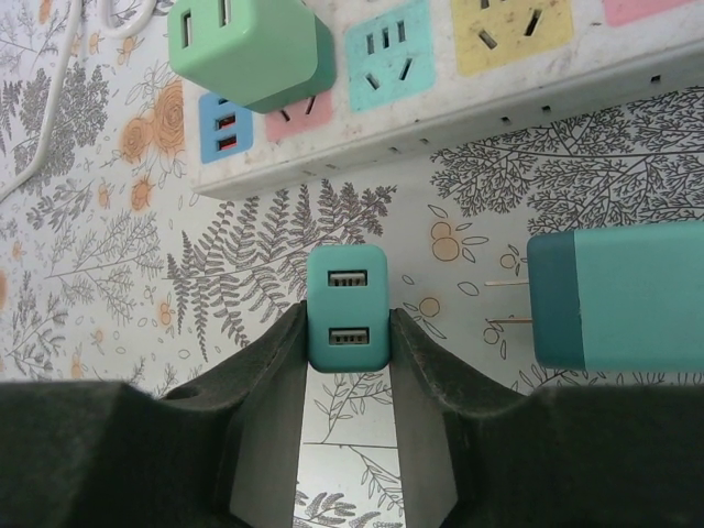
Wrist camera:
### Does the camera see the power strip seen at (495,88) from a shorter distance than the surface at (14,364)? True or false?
true

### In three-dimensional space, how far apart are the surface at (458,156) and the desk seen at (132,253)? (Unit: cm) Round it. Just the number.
22

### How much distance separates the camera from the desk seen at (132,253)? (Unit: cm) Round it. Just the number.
29

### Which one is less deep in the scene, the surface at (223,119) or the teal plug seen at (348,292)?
teal plug seen at (348,292)

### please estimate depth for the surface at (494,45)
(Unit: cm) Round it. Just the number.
13

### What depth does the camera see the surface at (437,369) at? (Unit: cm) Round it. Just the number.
9

